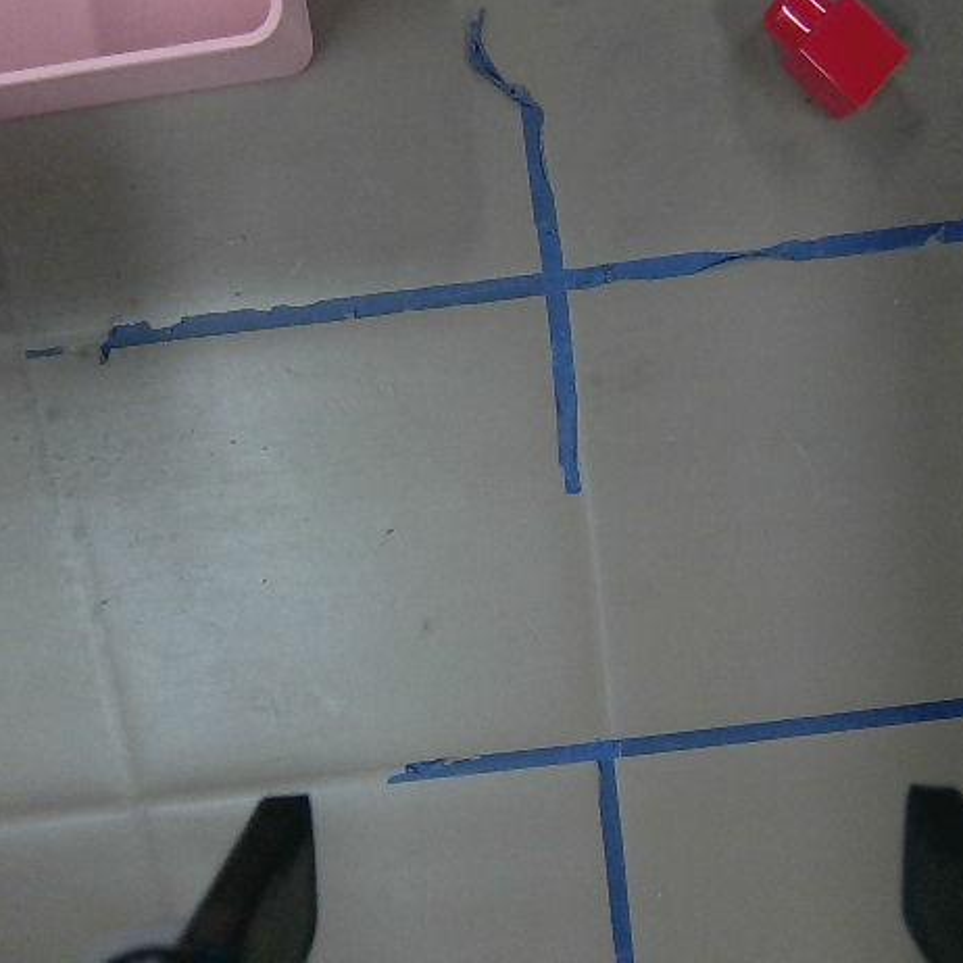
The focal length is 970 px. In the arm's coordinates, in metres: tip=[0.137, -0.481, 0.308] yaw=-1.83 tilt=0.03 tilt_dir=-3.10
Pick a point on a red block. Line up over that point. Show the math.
Red block: pixel (845, 55)
Going straight down, the gripper lands at: (551, 489)
Error right in the image ≈ 0.125 m
Error up in the image ≈ 0.188 m
Image right, in the arm's axes = (cos(yaw), sin(yaw)) = (cos(-1.83), sin(-1.83)) = (-0.256, -0.967)
Image up, in the arm's axes = (-sin(yaw), cos(yaw)) = (0.967, -0.256)
Move = error right × image right + error up × image up = 0.125 × (-0.256, -0.967) + 0.188 × (0.967, -0.256) = (0.150, -0.169) m
New position = tip + move = (0.137, -0.481) + (0.150, -0.169) = (0.287, -0.650) m
Length of the move = √(0.150² + (-0.169)²) = 0.226 m
Already lined up (within 0.02 m)? 0.226 ≥ 0.02, so no
